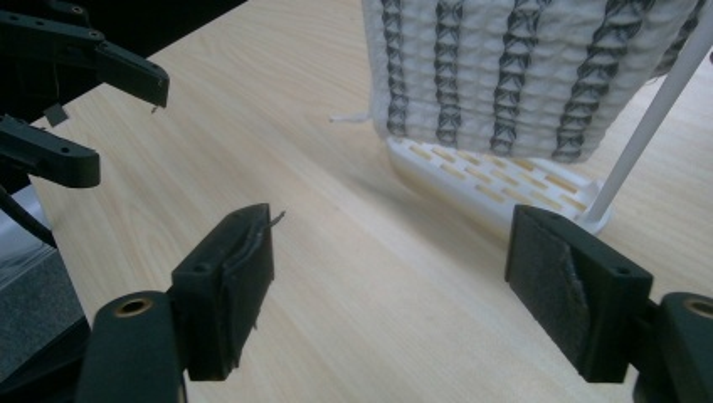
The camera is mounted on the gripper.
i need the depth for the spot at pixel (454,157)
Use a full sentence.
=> Seen from the camera, the spot at pixel (454,157) lies at a depth of 28.0 cm.
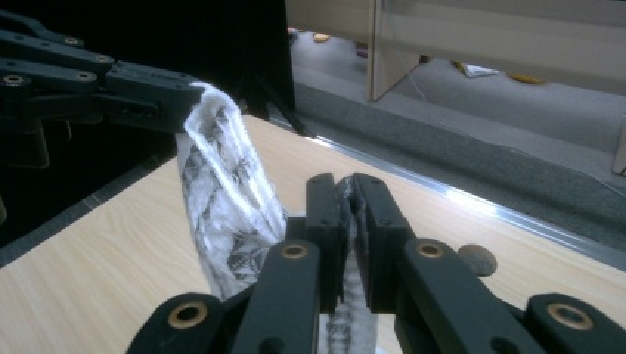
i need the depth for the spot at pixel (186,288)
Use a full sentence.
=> Seen from the camera, the spot at pixel (186,288) lies at a depth of 43.0 cm.
